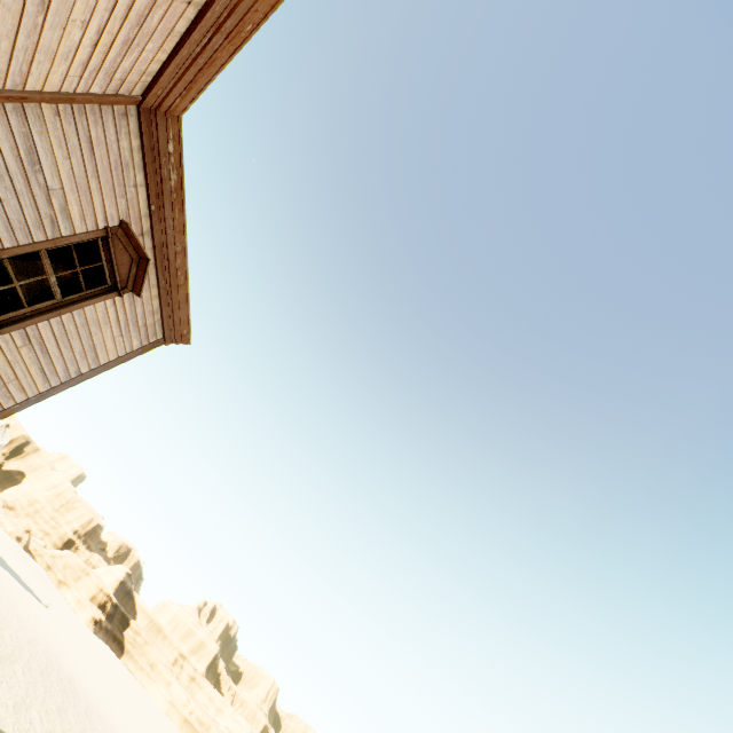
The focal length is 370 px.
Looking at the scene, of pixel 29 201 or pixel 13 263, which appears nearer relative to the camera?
pixel 29 201

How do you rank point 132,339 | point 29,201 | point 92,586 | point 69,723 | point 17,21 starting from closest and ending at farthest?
point 17,21
point 29,201
point 132,339
point 69,723
point 92,586

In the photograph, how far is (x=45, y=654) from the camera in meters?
22.0

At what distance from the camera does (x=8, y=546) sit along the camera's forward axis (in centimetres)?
4888

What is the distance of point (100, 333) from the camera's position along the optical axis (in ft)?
21.1

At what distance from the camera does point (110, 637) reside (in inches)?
2844

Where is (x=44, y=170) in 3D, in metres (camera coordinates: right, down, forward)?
(-3.92, -2.39, 4.46)

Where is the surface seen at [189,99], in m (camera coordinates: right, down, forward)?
(-2.35, -3.55, 4.86)

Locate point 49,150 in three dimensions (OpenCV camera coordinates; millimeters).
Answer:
(-3794, -2586, 4391)

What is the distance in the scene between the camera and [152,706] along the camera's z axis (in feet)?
190

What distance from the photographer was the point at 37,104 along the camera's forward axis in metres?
4.07

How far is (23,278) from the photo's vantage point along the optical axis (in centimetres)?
750

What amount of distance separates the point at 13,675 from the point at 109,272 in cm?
1911

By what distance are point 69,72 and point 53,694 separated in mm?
25654

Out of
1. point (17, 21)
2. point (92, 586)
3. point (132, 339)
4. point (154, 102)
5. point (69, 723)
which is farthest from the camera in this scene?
point (92, 586)

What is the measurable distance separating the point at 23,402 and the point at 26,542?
2997 inches

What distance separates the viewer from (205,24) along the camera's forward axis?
150 inches

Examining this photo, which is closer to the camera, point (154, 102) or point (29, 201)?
point (29, 201)

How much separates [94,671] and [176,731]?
4359 centimetres

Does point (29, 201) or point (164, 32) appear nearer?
point (164, 32)

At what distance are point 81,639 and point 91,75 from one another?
61761 mm

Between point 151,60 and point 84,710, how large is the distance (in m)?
30.0

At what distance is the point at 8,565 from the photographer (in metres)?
37.9
